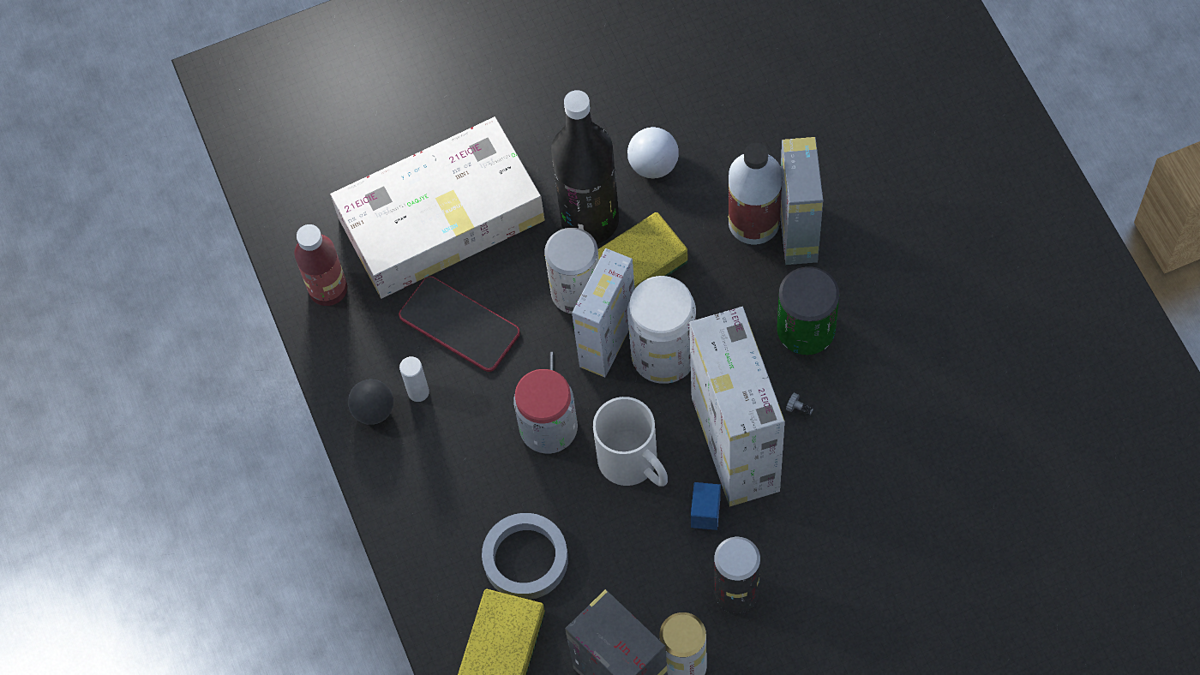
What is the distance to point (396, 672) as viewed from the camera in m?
3.525

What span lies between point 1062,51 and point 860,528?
4.883 ft

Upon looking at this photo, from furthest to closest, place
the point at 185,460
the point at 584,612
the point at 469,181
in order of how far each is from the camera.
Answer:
the point at 185,460
the point at 469,181
the point at 584,612

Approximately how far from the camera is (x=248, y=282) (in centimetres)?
382.2

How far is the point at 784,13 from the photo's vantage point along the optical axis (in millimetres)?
3045

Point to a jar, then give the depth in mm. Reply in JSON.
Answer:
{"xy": [661, 329], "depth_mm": 2690}

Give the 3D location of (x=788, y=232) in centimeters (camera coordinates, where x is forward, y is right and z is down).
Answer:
(280.4, 23.5, -13.1)

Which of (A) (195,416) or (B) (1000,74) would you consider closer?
(B) (1000,74)

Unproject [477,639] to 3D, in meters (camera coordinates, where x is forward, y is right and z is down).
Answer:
(2.668, -0.145, 0.359)

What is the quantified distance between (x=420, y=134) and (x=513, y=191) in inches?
7.69

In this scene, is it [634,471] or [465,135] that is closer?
[634,471]

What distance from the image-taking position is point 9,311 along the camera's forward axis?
382.2cm

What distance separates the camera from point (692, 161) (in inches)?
116.41

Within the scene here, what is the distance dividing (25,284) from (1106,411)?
1936mm

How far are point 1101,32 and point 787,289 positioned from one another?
1.441 m

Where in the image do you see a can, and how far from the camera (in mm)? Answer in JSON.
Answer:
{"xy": [807, 310], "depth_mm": 2738}

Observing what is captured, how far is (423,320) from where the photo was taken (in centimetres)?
287.0

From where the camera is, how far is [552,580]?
2.701 metres

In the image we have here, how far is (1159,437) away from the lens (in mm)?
2765
